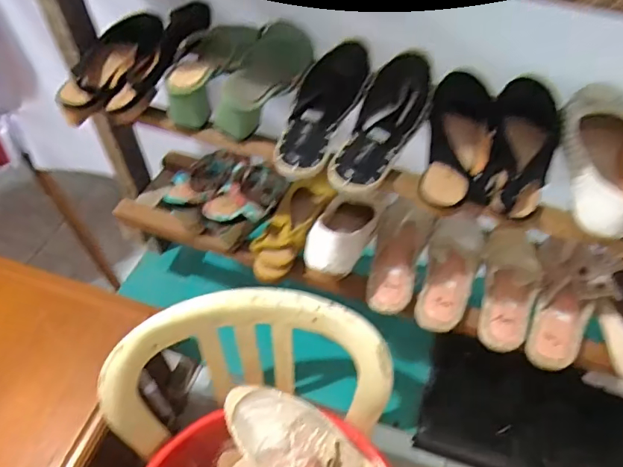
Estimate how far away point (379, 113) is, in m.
0.58
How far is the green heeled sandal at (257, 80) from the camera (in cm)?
64.2
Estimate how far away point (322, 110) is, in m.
0.60
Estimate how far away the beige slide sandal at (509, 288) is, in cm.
75.0
